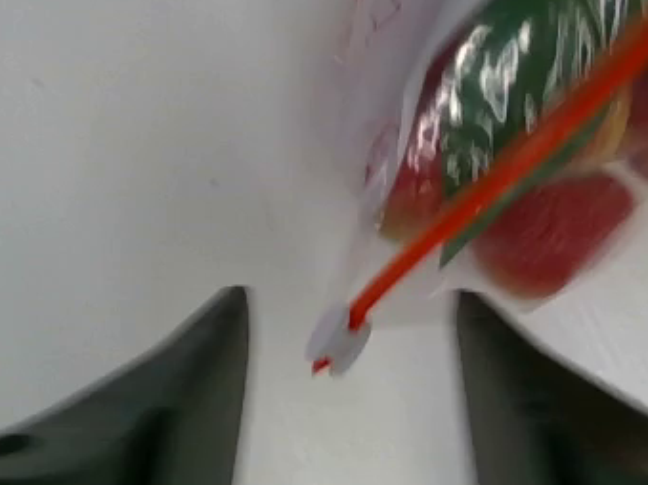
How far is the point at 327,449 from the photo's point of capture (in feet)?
1.161

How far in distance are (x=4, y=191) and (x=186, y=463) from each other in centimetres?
32.7

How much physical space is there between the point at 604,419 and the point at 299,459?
286 mm

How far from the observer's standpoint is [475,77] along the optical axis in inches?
8.18

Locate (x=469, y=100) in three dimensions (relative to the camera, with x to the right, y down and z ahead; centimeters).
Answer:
(4.1, -4.0, 20.8)

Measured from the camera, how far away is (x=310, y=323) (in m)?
0.359

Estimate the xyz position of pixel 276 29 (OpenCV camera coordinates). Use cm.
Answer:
(-2.4, -10.7, 37.2)

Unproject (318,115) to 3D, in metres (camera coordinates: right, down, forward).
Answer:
(-0.002, -0.062, 0.365)

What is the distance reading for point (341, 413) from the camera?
1.162 ft

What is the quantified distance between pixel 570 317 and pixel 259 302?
5.81 inches

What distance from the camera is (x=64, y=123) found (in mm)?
383

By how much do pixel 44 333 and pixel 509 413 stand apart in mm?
321

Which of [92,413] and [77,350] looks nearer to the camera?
[92,413]

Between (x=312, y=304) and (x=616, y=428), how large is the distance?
280mm

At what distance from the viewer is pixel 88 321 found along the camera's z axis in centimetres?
37.4

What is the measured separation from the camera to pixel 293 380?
0.358 meters

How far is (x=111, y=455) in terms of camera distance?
0.073m

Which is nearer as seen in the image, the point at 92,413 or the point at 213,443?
the point at 92,413

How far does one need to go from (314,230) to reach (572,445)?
28.9cm

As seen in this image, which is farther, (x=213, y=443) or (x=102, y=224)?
(x=102, y=224)

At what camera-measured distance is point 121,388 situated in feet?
0.328

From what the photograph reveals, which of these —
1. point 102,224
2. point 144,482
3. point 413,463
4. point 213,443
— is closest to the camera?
point 144,482

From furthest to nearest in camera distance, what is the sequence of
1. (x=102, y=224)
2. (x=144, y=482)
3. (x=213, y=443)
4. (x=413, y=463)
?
(x=102, y=224)
(x=413, y=463)
(x=213, y=443)
(x=144, y=482)
